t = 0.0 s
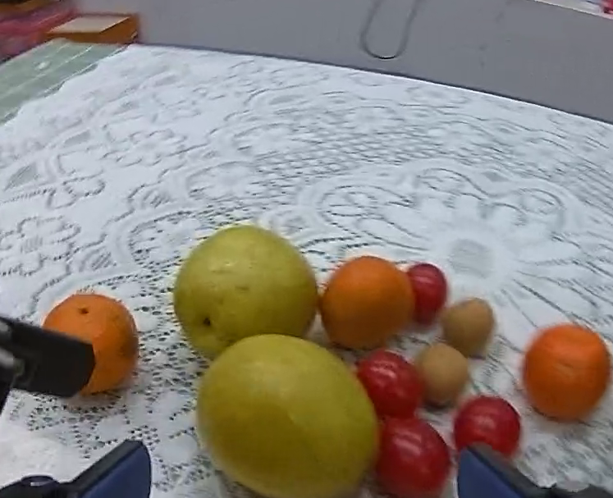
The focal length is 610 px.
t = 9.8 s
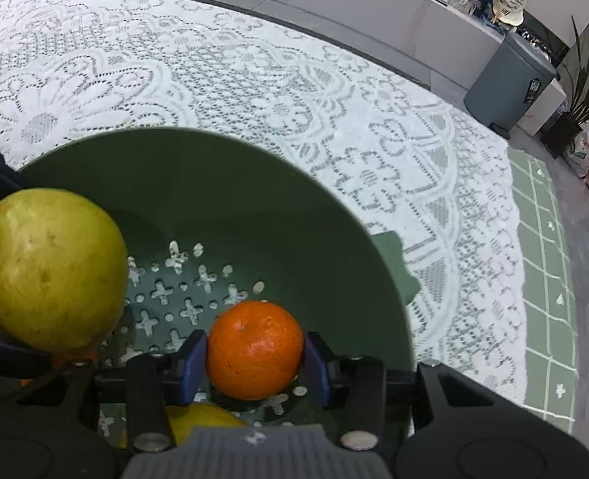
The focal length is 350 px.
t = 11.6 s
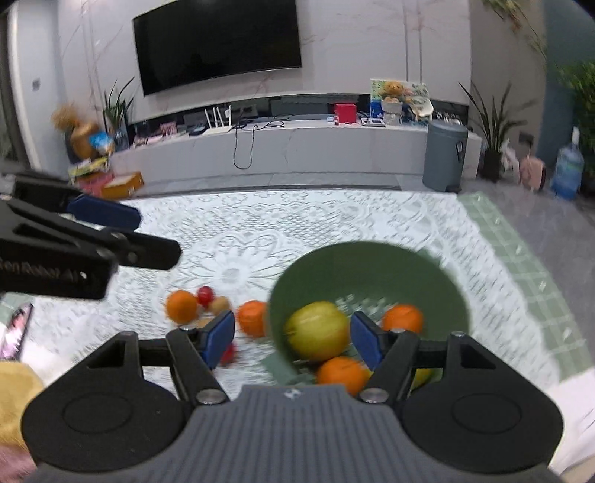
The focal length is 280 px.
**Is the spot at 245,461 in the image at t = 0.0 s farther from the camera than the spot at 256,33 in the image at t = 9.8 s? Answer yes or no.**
no

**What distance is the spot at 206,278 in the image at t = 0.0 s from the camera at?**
around 25.8 cm

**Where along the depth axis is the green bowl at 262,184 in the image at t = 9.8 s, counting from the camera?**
around 16.2 cm

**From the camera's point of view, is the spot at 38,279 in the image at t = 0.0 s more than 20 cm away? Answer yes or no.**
yes

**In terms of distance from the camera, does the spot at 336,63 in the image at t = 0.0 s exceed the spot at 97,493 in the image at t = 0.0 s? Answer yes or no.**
yes

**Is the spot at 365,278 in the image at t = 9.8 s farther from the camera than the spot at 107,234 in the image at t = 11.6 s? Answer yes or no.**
yes

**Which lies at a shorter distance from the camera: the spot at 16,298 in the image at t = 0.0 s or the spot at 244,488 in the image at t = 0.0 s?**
the spot at 244,488 in the image at t = 0.0 s

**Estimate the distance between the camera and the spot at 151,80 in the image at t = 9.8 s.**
around 28.0 cm

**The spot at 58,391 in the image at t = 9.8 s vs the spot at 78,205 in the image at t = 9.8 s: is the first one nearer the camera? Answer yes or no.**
yes

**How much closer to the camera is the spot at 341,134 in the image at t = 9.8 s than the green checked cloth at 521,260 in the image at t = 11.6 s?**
7.0 cm

